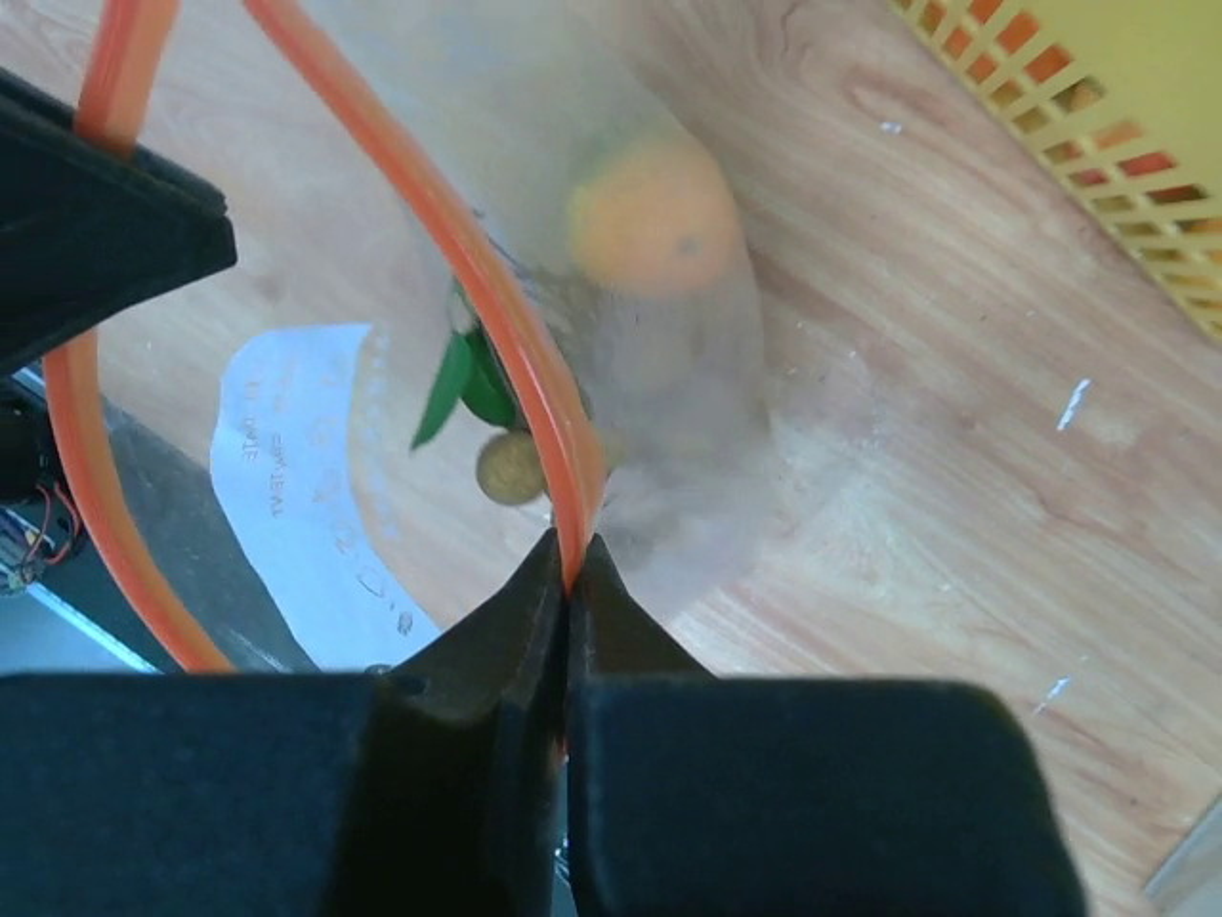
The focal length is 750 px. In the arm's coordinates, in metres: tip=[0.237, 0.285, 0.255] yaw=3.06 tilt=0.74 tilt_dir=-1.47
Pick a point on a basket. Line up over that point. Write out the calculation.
Basket: pixel (1100, 86)
Where the gripper would land: (669, 428)
Offset right in the picture ~ 0.146 m
Offset up in the picture ~ 0.125 m
Picture right, in the arm's axes = (cos(yaw), sin(yaw)) = (cos(3.06), sin(3.06)) = (-0.997, 0.082)
Picture up, in the arm's axes = (-sin(yaw), cos(yaw)) = (-0.082, -0.997)
Move = offset right * picture right + offset up * picture up = 0.146 * (-0.997, 0.082) + 0.125 * (-0.082, -0.997) = (-0.156, -0.113) m
Goal = tip + move = (0.237, 0.285) + (-0.156, -0.113) = (0.081, 0.172) m
Length of the move = sqrt((-0.156)**2 + (-0.113)**2) = 0.193 m
Lined up before the move (within 0.02 m)? 0.193 >= 0.02, so no
